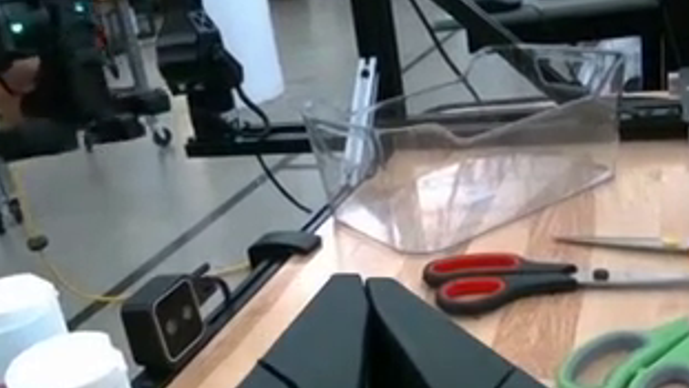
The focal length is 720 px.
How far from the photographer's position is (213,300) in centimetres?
54.0

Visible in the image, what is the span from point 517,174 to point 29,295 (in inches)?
18.35

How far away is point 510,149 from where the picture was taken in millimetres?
605

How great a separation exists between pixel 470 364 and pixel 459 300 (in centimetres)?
41.9

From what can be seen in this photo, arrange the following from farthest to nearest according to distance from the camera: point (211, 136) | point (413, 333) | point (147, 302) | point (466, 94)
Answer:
point (211, 136) > point (466, 94) > point (147, 302) > point (413, 333)

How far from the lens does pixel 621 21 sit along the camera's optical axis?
46.99 inches

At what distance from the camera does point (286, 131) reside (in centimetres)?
92.9

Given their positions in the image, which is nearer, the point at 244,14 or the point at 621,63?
the point at 621,63

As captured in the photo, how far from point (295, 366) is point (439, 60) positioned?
79.3cm

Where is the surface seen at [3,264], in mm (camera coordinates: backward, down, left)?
(-2610, 265, 1275)

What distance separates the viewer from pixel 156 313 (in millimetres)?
449

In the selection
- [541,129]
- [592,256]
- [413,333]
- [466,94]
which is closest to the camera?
[413,333]

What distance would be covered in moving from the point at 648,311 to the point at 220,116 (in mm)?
615

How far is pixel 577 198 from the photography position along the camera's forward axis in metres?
0.634

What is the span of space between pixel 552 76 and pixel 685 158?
0.147 meters

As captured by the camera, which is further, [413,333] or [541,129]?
[541,129]

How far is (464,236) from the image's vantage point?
1.912 feet

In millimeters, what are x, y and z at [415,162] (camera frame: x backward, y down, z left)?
(-585, -25, -56)

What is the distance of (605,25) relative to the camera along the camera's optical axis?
1202 mm

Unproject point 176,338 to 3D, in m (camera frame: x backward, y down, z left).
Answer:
(-0.466, 0.094, 0.111)

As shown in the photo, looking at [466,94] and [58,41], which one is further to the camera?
[466,94]

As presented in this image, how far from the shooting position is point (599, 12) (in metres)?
1.194

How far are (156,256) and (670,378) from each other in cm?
223.7
